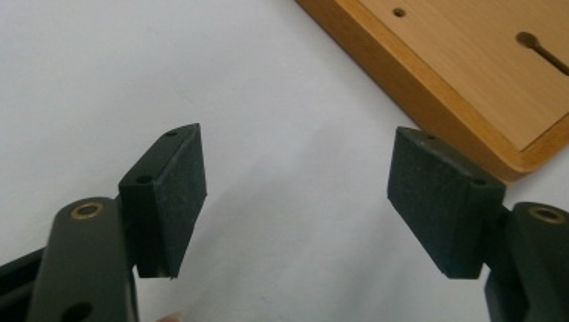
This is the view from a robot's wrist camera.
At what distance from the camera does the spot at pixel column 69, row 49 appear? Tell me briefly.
Approximately 15.5cm.
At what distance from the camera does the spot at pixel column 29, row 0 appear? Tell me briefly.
Approximately 16.5cm.
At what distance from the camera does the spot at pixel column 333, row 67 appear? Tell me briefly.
Approximately 16.5cm.
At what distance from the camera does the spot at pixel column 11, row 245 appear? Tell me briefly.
Approximately 11.6cm.
